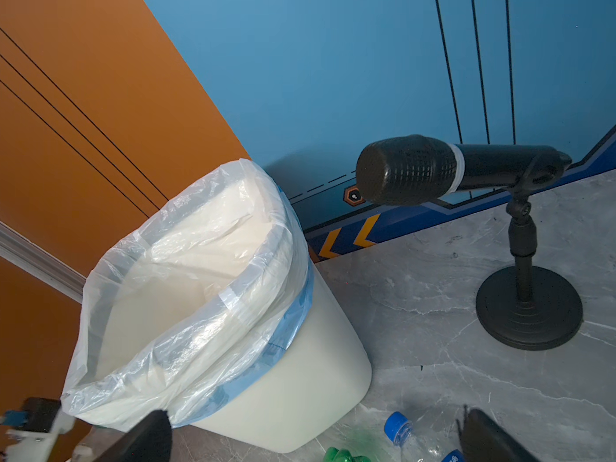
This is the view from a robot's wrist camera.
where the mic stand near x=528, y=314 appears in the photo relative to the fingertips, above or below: above
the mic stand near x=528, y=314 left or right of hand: right
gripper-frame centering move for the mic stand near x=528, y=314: 271 mm to the right; 141 mm down
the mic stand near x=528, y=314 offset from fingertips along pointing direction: 235 mm
